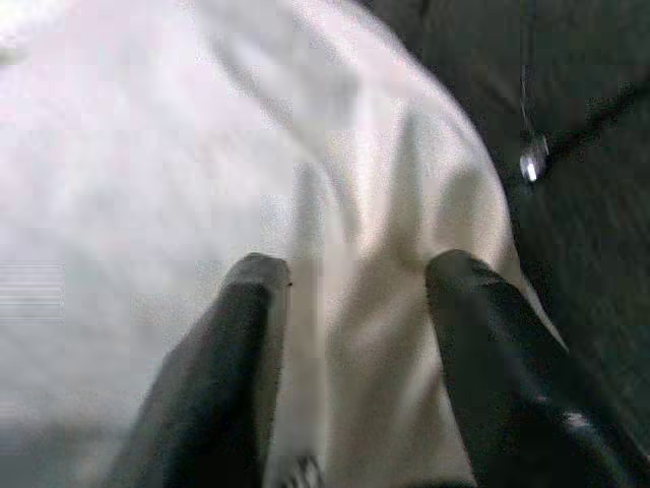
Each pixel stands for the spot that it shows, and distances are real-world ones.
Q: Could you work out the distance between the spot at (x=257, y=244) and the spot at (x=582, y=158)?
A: 14.5 cm
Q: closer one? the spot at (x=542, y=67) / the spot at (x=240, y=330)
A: The spot at (x=240, y=330)
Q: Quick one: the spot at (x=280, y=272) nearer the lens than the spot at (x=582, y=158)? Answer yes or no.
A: Yes
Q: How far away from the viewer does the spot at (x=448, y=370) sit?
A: 8.8 cm
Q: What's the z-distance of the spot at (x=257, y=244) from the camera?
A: 11.6 cm
